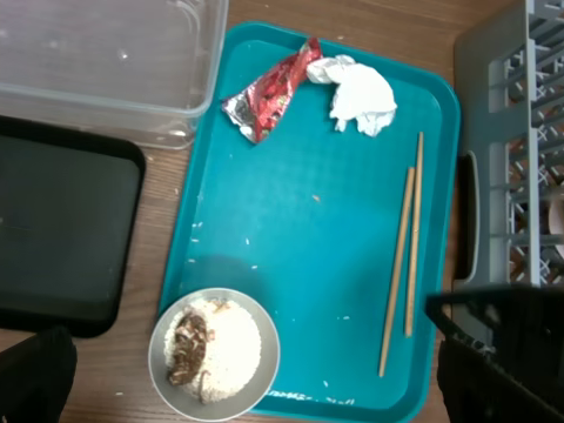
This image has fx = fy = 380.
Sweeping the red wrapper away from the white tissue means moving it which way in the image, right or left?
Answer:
left
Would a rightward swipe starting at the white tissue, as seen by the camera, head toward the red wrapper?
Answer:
no
